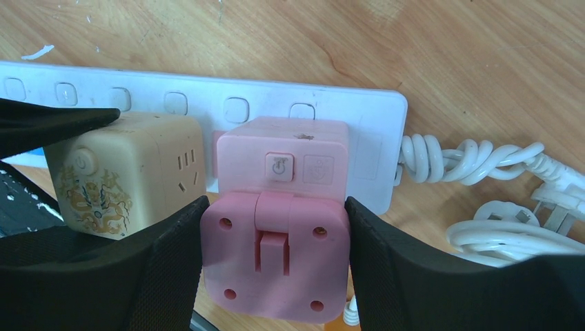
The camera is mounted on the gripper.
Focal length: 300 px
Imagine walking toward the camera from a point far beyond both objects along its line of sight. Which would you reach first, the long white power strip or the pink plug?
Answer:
the long white power strip
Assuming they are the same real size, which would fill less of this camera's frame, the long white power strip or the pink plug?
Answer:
the long white power strip
